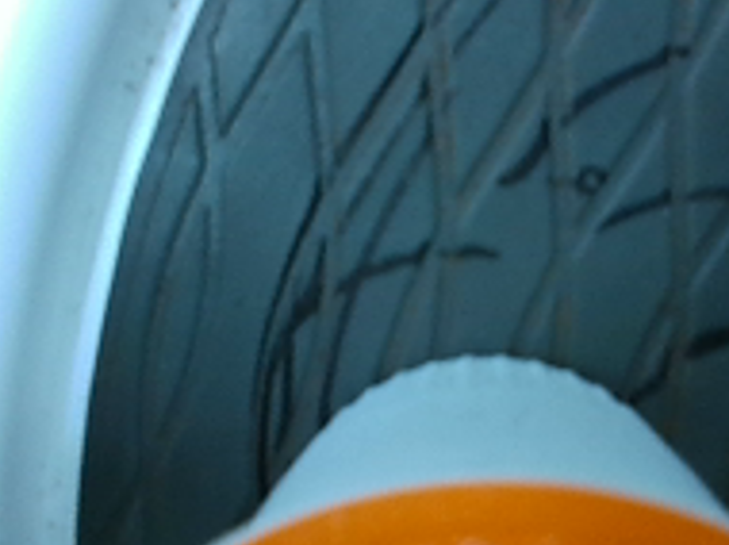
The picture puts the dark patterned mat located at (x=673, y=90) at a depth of ninety-two millimetres.
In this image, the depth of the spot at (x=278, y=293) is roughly one hundred millimetres.
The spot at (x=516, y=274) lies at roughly ninety-seven millimetres from the camera.
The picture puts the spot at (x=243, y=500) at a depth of one hundred five millimetres.
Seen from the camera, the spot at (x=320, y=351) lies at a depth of one hundred millimetres.
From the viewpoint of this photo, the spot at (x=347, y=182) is ninety-seven millimetres away.
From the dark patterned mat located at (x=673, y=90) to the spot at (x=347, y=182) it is twenty-seven millimetres.
